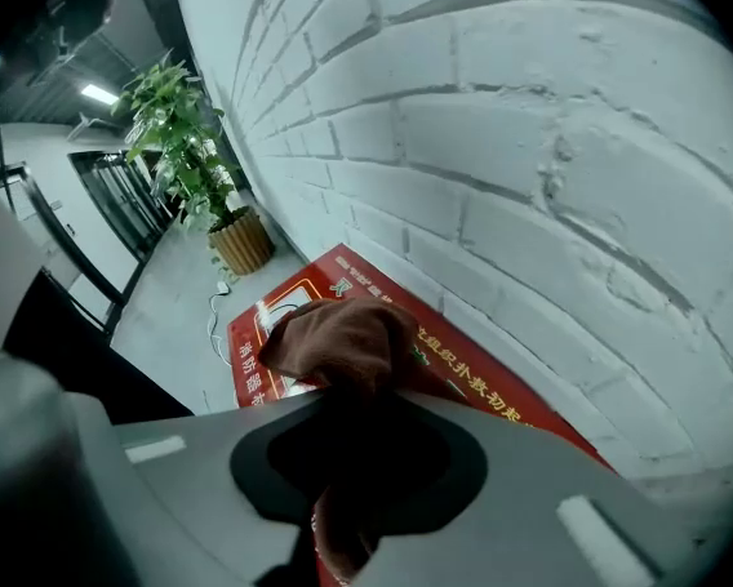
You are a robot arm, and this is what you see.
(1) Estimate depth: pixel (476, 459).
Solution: 4.6 cm
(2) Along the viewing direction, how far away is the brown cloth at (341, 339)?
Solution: 10.1 cm
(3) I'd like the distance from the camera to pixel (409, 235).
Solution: 20.0 cm
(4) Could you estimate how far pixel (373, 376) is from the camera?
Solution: 9.5 cm
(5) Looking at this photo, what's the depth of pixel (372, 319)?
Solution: 10.9 cm
